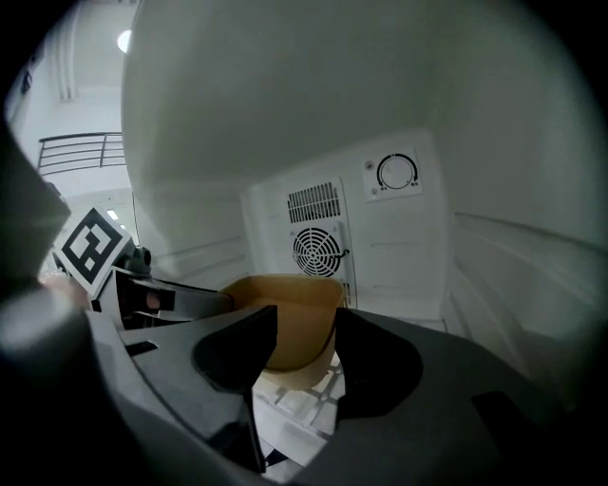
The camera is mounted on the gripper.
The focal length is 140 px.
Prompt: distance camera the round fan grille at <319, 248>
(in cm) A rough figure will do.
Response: 20

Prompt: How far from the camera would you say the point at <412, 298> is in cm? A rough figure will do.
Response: 15

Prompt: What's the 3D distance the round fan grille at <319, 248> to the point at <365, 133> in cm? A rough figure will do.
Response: 16

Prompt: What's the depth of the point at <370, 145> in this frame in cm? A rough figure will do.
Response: 14

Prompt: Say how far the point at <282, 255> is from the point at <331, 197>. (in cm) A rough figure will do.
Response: 14

